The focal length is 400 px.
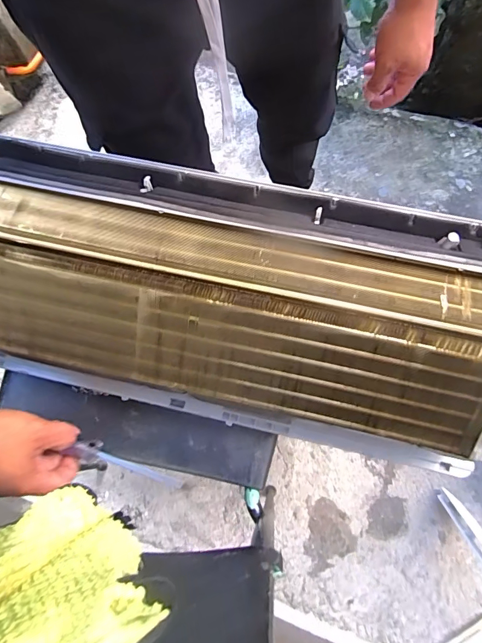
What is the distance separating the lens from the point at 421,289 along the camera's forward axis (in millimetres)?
382

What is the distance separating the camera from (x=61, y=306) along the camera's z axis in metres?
0.44

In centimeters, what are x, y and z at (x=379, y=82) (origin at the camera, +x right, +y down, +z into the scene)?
(18.4, -31.7, 50.0)

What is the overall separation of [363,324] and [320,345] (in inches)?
1.83

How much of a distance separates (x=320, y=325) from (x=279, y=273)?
0.07 m

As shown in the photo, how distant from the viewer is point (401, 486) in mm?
920

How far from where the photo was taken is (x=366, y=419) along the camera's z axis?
417mm

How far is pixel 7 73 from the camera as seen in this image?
151.4 centimetres

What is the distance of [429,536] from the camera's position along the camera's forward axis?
0.88m

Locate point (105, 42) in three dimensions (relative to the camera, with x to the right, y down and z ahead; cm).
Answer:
(-15.9, -32.8, 45.7)

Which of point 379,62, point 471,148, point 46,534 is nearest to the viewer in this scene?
point 46,534

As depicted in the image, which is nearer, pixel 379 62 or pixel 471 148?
pixel 379 62

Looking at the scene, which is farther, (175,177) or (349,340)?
(175,177)

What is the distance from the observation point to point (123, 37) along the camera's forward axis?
1.492 feet

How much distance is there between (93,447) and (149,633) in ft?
0.89

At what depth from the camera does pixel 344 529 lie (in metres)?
0.90

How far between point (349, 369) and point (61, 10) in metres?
0.50

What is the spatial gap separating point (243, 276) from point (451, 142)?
116.1 cm

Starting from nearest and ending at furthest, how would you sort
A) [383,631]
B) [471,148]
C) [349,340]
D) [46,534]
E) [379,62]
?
[46,534] < [349,340] < [379,62] < [383,631] < [471,148]

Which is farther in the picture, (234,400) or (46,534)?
(234,400)

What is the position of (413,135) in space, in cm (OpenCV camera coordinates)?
(55.1, -59.2, 120.8)

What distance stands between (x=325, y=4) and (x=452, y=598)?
1.11m

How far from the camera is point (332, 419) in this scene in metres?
0.43
